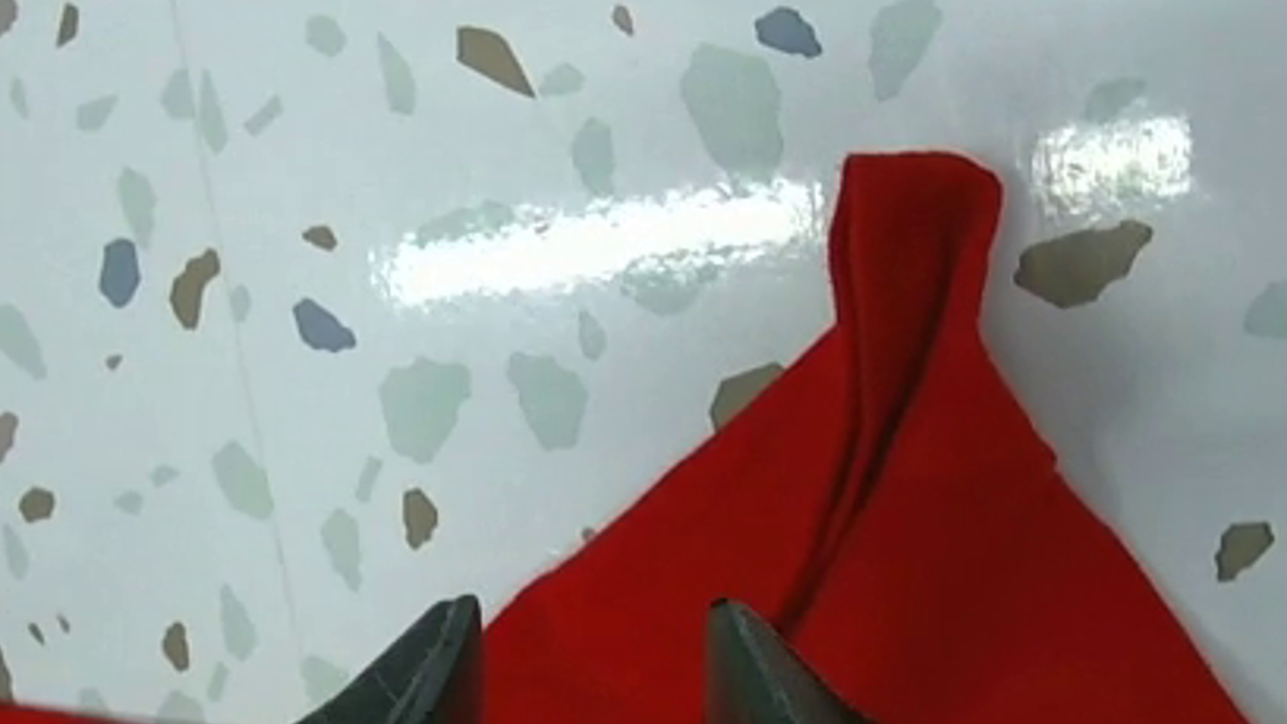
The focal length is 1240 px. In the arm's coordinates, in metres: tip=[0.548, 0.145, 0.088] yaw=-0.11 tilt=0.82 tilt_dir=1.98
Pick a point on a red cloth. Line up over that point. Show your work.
Red cloth: pixel (879, 505)
Where the gripper would land: (779, 521)
Error right in the picture: about 0.018 m
Error up in the picture: about 0.005 m
Picture right, in the arm's axes = (cos(yaw), sin(yaw)) = (cos(-0.11), sin(-0.11)) = (0.994, -0.110)
Picture up, in the arm's axes = (-sin(yaw), cos(yaw)) = (0.110, 0.994)
Move = error right * picture right + error up * picture up = 0.018 * (0.994, -0.110) + 0.005 * (0.110, 0.994) = (0.018, 0.003) m
Target = tip + move = (0.548, 0.145) + (0.018, 0.003) = (0.566, 0.148) m
Distance to move = sqrt(0.018^2 + 0.003^2) = 0.018 m
Lined up before moving (within 0.02 m)? 0.018 < 0.02, so yes
